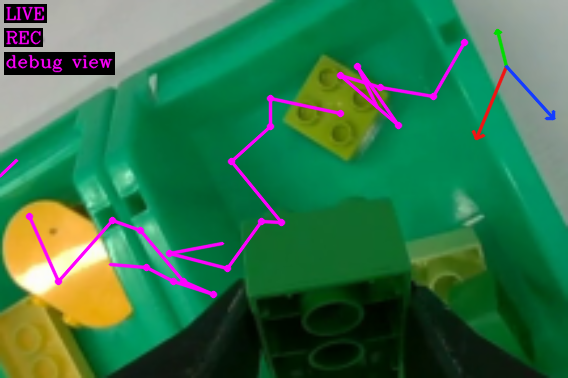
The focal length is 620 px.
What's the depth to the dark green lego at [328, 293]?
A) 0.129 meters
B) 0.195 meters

A)

